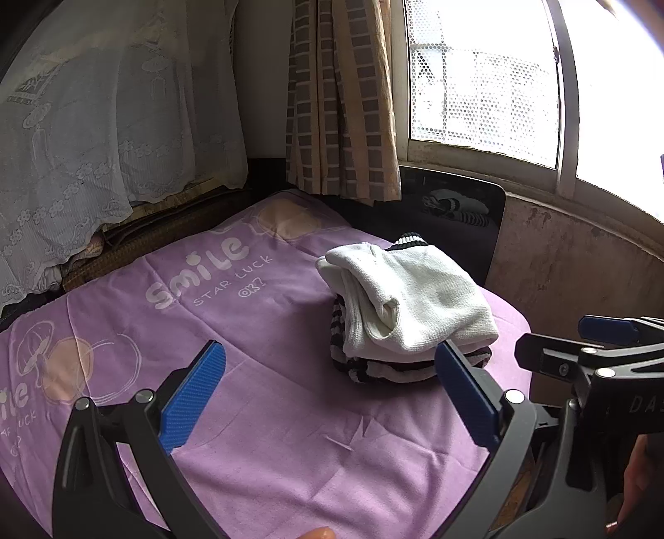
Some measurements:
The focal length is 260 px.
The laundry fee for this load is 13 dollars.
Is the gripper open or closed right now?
It is open
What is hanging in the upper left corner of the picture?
It is a sheer white lace curtain or cloth.
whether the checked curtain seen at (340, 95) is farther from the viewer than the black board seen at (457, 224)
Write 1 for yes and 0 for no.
0
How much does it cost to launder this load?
It costs 13 dollars.
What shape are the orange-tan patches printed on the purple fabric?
Round
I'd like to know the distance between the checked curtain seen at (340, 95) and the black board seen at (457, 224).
Just about 0.433 m.
